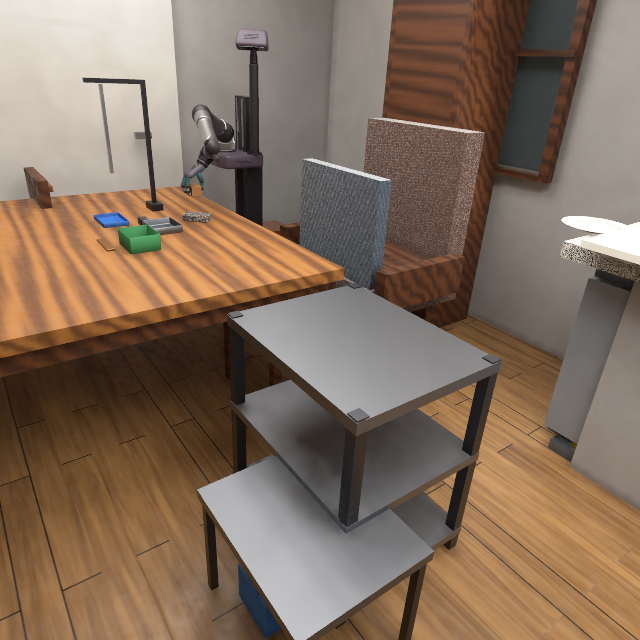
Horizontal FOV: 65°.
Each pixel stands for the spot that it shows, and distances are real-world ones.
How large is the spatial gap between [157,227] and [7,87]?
1.36 meters

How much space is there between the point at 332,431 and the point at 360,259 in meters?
0.88

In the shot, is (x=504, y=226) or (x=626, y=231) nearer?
(x=626, y=231)

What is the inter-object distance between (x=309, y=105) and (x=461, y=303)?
2.04 meters

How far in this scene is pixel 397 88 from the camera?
2.83 m

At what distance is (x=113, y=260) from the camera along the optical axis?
1982 mm

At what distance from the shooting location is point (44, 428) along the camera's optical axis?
215.3 cm

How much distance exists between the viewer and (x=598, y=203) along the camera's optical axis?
2.57 m

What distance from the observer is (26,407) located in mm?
2275

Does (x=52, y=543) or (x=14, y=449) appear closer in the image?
(x=52, y=543)

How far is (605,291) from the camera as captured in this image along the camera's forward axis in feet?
6.10

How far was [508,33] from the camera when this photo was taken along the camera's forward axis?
2.55 metres

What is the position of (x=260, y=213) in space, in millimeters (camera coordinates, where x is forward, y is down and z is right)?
(3281, -696, -389)

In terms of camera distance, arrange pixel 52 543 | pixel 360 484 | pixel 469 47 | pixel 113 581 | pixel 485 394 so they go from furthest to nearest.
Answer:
pixel 469 47 → pixel 52 543 → pixel 113 581 → pixel 485 394 → pixel 360 484

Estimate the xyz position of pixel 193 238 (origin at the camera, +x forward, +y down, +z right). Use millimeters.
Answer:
(2282, -370, -575)

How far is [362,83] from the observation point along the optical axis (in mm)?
3745

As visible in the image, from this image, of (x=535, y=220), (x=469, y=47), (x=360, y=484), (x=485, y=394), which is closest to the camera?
(x=360, y=484)

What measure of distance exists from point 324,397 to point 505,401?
160.8cm

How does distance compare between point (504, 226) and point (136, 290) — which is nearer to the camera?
point (136, 290)

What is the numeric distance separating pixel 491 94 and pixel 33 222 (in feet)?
7.85

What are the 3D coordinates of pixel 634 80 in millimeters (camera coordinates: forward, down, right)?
(2315, -1105, 1451)

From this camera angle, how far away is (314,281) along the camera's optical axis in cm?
196.6

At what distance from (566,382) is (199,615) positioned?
161.3 centimetres
